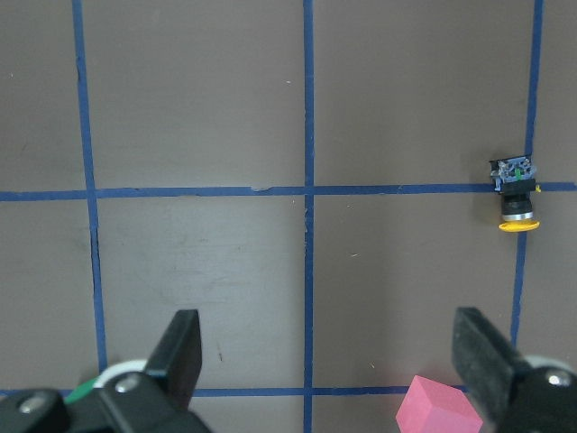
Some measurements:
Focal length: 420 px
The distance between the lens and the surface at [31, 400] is 9 centimeters.
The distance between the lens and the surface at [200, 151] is 45 centimeters.
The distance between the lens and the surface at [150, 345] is 48 centimeters.
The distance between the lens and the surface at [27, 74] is 44 centimeters.
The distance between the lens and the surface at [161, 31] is 43 centimeters.
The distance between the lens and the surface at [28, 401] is 9 centimeters.
